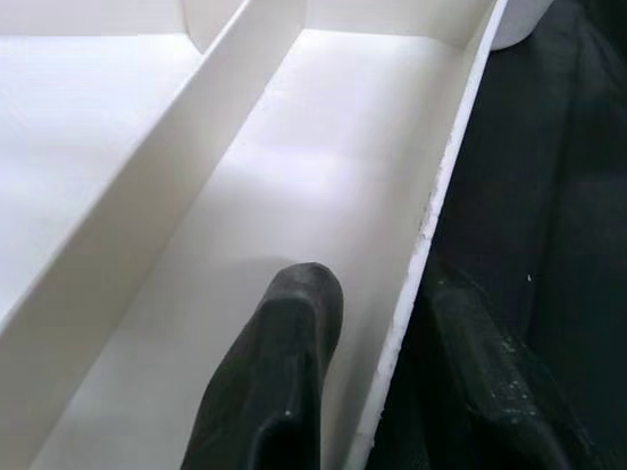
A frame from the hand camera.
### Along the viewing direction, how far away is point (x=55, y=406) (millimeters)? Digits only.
112

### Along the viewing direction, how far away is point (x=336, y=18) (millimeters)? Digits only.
195

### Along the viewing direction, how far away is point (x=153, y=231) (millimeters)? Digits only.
130

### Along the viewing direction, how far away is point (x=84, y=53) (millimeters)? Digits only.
206

